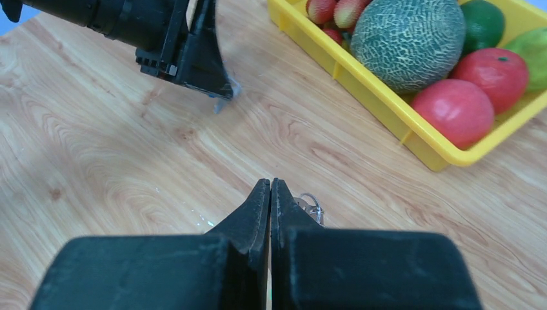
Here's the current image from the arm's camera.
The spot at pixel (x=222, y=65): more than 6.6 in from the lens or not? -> yep
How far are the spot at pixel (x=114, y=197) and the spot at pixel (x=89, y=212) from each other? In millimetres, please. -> 31 mm
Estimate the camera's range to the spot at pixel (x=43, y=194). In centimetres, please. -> 33 cm
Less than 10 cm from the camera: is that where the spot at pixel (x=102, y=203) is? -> nope
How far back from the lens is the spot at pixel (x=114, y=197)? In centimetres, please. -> 33 cm
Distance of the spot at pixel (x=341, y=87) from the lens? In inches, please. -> 15 in
